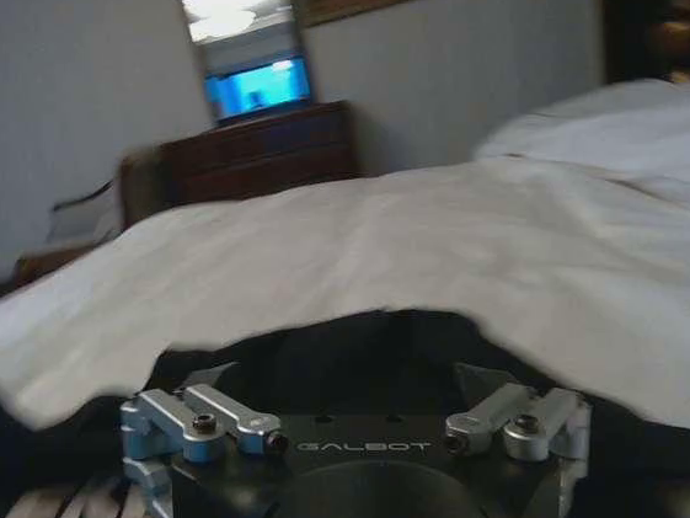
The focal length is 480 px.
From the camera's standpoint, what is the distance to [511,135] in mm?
1219

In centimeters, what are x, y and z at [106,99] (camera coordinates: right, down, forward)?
(-165.8, -111.3, 327.7)

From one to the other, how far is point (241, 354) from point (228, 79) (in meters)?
3.173

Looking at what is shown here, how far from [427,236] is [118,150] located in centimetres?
335.1

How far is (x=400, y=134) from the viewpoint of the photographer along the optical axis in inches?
127.80

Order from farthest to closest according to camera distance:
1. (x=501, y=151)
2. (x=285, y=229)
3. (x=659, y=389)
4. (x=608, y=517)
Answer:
(x=501, y=151) > (x=285, y=229) > (x=659, y=389) > (x=608, y=517)

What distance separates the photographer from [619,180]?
689mm

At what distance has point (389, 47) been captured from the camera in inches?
121.90

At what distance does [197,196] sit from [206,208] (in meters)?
1.747

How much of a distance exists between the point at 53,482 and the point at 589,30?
3525 millimetres

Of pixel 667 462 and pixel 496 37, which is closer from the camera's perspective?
pixel 667 462

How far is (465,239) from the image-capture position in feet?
1.854

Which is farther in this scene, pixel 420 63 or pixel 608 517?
pixel 420 63

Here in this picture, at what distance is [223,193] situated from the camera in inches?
115.42

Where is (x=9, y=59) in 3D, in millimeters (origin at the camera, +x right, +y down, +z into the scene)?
(-2326, -1384, 3231)

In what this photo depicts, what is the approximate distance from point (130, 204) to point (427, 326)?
9.150 ft

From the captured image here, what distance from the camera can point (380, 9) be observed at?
3.035 meters

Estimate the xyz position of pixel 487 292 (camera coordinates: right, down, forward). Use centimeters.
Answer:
(12.5, 2.9, 43.1)

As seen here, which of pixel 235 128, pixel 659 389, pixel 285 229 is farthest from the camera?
pixel 235 128

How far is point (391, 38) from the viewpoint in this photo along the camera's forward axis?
10.111 feet

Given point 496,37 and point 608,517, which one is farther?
point 496,37

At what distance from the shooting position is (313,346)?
350 millimetres

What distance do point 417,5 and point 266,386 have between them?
10.484ft
